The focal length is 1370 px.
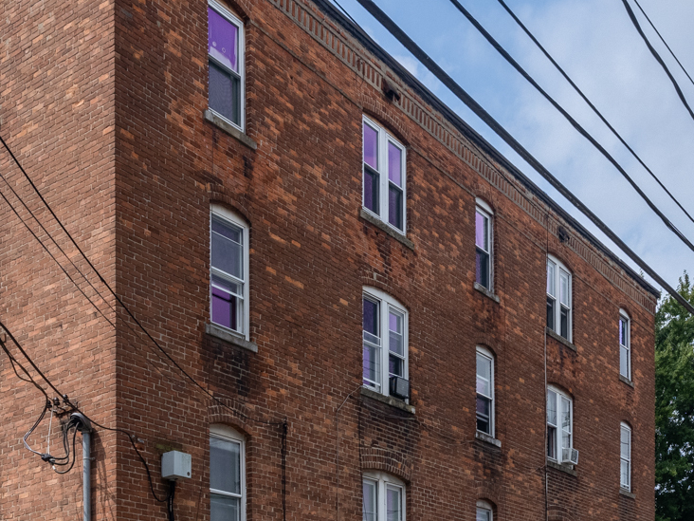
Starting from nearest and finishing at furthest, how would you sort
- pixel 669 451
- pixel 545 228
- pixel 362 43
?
pixel 362 43 < pixel 545 228 < pixel 669 451

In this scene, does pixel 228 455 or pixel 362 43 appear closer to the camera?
pixel 228 455

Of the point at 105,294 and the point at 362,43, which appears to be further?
the point at 362,43

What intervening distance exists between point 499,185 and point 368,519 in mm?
8533

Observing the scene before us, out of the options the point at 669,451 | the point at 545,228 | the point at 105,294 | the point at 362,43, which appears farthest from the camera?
the point at 669,451

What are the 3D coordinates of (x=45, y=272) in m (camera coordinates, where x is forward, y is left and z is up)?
(16.64, 3.71, -0.15)

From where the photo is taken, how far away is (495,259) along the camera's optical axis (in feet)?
85.5

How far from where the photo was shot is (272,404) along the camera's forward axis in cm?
1844

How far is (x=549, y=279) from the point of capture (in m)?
28.6

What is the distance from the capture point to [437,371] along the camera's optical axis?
23132mm

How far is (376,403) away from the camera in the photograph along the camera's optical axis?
825 inches

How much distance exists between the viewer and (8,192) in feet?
57.4

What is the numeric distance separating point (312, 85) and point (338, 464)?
562cm

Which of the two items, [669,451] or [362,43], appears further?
[669,451]

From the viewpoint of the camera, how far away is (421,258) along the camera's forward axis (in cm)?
2308

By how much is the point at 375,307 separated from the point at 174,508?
6.49 metres

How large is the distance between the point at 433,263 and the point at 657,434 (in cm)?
1977

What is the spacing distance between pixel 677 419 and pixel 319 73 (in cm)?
2337

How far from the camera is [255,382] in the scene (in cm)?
1814

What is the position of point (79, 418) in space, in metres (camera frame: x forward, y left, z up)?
(15.64, 3.11, -1.83)

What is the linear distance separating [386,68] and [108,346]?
348 inches

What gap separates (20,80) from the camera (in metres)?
17.7

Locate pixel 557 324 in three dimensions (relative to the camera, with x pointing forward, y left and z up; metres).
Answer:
(28.70, -4.32, -1.33)
